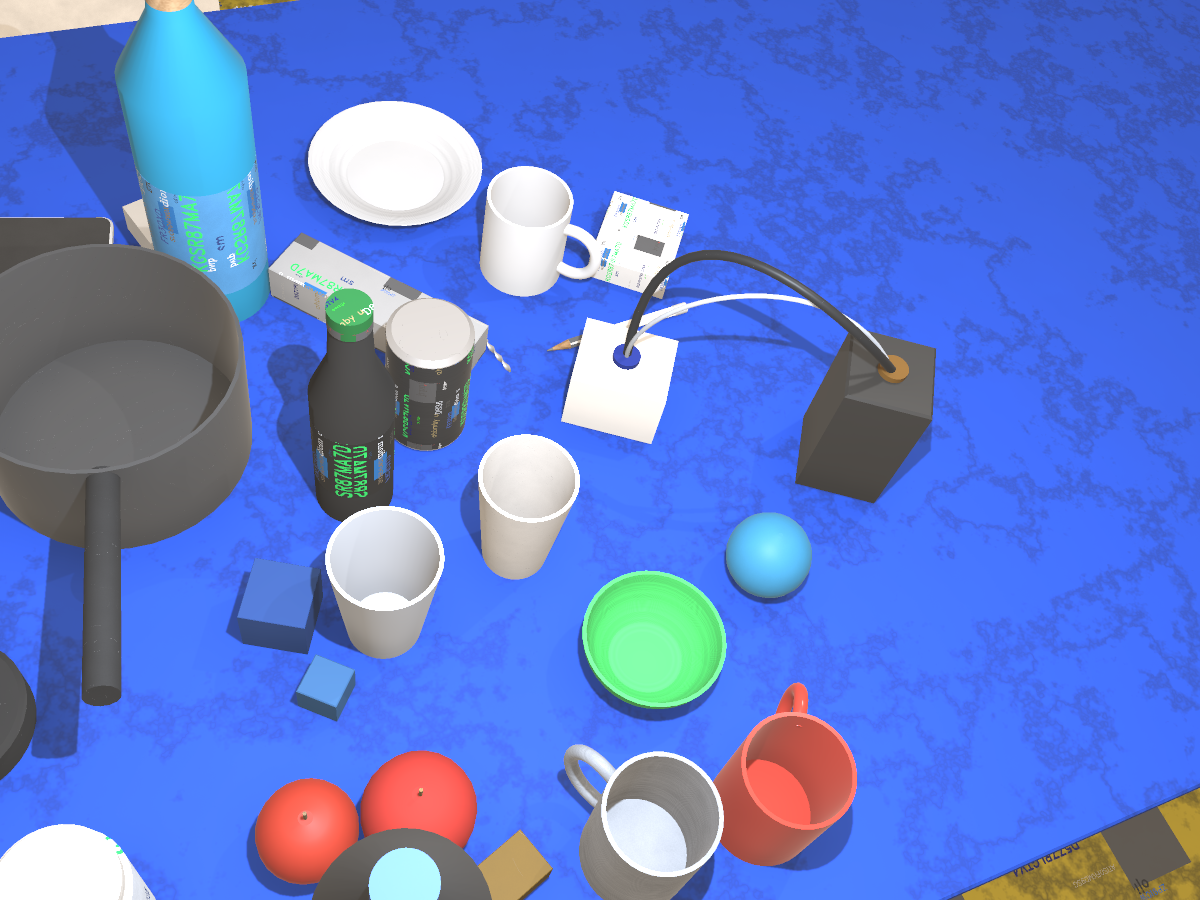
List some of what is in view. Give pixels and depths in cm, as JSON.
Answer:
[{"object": "cup", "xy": [524, 492], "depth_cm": 92.5}]

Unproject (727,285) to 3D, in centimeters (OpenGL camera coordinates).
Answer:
(11.9, 15.4, -113.1)

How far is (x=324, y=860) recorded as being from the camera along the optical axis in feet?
2.487

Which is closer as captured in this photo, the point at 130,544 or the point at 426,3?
the point at 130,544

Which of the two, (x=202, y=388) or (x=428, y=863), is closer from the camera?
(x=428, y=863)

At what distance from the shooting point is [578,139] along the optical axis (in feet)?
3.945

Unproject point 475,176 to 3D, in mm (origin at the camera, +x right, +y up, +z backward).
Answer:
(-116, 254, -1126)

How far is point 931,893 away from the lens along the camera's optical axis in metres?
0.857

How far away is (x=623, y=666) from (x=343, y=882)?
1.244 ft

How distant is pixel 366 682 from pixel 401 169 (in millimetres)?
507

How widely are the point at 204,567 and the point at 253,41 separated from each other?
22.89 inches

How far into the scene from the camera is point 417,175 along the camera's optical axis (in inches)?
44.80

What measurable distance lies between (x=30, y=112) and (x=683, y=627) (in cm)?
75.9

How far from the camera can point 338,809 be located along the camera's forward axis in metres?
0.770

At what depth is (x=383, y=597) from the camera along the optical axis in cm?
90.7

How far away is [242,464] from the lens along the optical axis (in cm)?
93.9

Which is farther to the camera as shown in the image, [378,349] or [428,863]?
[378,349]

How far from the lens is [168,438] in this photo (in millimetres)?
950
